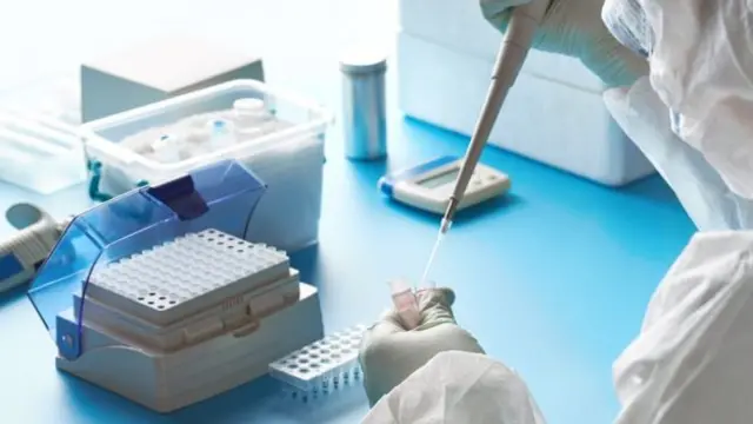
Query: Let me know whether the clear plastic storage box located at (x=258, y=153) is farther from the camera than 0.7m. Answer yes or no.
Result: Yes
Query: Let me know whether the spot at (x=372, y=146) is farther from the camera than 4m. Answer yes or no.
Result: No
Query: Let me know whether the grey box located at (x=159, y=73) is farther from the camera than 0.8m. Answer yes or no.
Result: Yes
